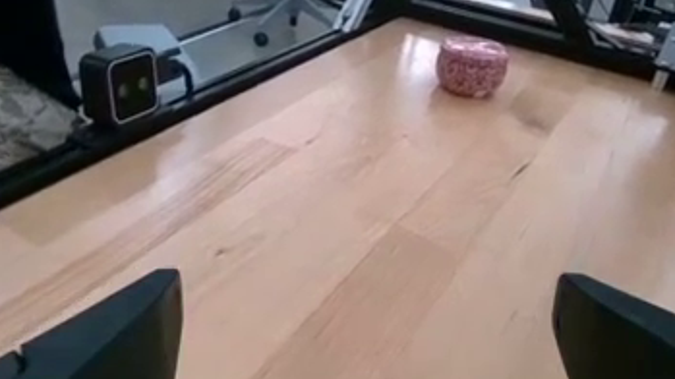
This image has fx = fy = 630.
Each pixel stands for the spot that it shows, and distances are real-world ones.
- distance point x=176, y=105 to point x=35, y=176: 128 mm
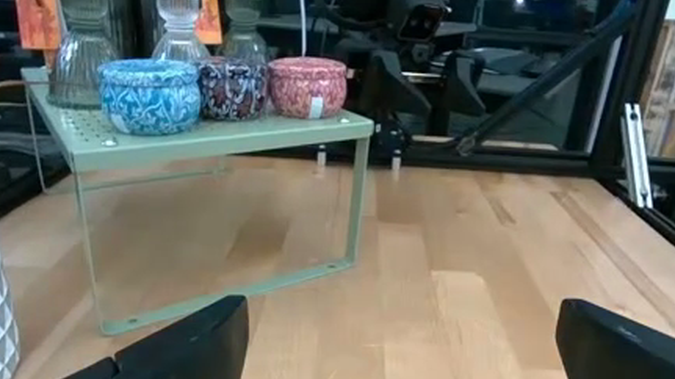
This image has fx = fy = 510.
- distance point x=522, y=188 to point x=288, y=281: 395 mm
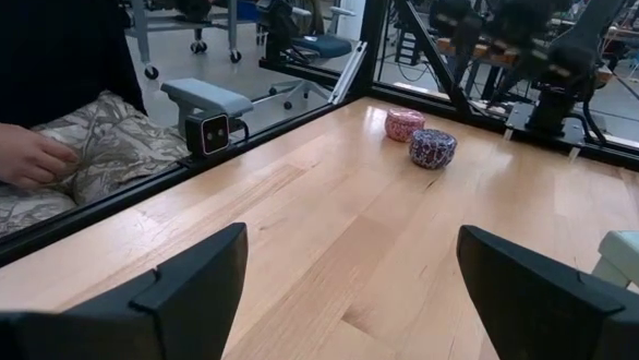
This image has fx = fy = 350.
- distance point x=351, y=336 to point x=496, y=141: 497 mm
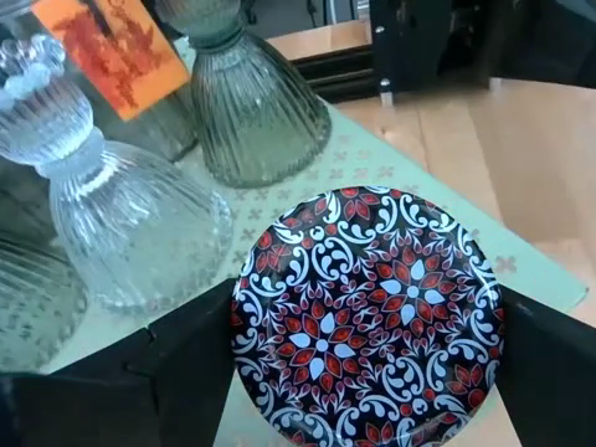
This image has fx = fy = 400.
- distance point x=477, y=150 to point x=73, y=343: 323 mm
